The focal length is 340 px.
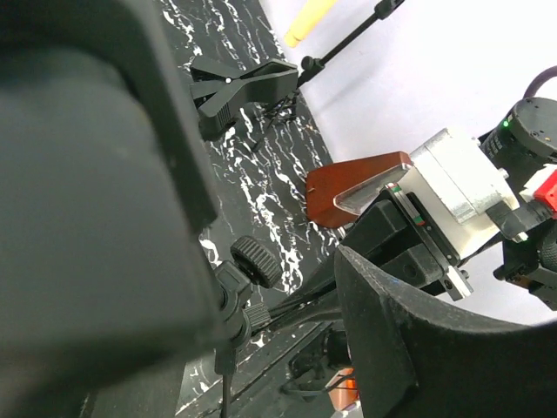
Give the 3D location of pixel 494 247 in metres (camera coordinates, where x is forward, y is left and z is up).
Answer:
(0.642, -0.424, -0.068)

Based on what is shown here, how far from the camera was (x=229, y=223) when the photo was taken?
54.1cm

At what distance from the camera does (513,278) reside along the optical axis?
0.846ft

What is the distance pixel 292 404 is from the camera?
1.687ft

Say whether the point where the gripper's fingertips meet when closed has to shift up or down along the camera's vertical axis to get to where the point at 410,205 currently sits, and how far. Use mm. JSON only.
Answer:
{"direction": "up", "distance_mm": 22}

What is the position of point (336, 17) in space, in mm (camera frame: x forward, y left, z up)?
(717, -136, 411)

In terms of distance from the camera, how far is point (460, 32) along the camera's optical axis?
22.79 inches

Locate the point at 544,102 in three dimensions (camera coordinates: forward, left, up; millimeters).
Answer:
(211, -171, 69)

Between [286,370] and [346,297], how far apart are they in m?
0.455

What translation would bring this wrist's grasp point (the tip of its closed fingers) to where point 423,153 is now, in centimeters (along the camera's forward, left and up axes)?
(1.4, -7.5, 4.6)

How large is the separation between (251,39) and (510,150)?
25.54 inches

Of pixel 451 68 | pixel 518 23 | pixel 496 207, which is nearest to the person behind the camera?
pixel 496 207

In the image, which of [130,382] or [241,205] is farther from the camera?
[241,205]

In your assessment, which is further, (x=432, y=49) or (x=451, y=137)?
(x=432, y=49)

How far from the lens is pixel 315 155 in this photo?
0.744 m

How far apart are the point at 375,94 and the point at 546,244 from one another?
1.758 ft

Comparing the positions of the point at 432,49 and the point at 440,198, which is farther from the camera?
the point at 432,49

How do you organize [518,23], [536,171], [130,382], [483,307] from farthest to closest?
[483,307] → [518,23] → [536,171] → [130,382]

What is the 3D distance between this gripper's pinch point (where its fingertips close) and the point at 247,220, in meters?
0.419

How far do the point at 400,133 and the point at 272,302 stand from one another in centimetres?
42.4

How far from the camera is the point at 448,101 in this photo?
61.7 cm

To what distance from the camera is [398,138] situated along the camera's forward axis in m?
0.696

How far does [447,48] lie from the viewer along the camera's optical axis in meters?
0.597

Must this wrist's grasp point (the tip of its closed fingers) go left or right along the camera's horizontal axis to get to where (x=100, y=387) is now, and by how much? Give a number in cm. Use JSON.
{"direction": "left", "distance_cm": 3.1}

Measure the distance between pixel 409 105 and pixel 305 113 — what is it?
0.722ft

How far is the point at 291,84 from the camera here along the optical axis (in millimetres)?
259

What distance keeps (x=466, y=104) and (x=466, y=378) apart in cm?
66.5
